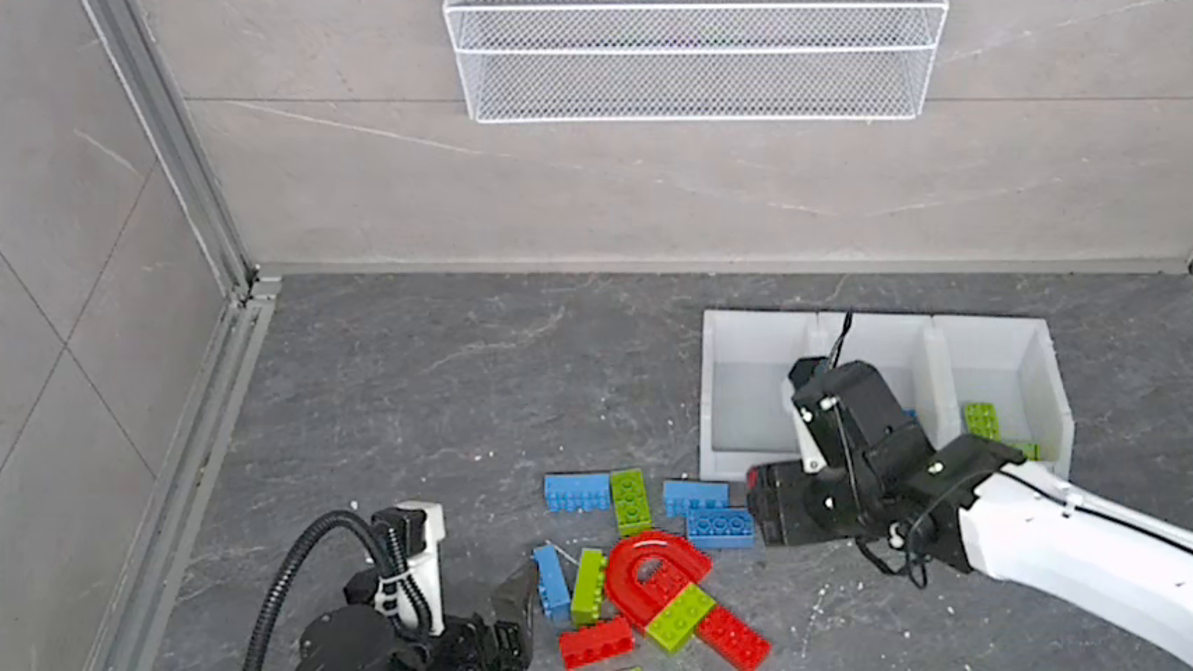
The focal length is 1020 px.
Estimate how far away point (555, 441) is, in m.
1.078
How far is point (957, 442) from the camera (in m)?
0.673
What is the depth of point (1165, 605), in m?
0.521
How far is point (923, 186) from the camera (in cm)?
118.9
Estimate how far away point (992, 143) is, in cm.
113.3
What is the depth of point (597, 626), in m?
0.921
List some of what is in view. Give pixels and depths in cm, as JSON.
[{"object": "red lego", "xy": [743, 646], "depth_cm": 91.5}, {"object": "green lego", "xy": [630, 488], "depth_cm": 101.7}, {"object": "green lego under arch", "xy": [681, 618], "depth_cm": 93.0}, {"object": "red lego", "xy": [604, 638], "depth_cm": 91.9}, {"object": "blue lego left upright", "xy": [557, 596], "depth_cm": 93.2}, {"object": "blue lego", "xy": [568, 491], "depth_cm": 100.6}]
